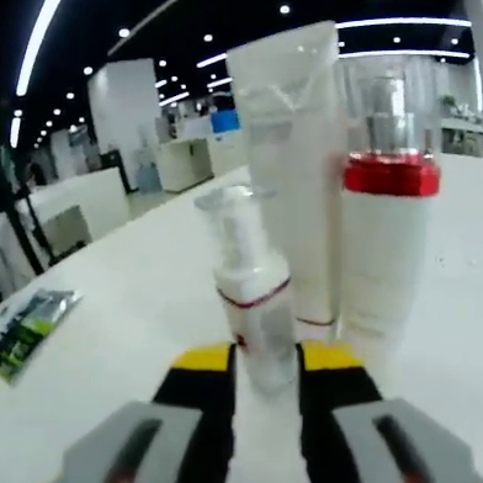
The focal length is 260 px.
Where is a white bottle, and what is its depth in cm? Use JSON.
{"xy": [253, 274], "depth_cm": 8.9}
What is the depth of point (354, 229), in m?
0.093
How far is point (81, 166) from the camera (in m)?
3.909
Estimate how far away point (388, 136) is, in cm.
8.0
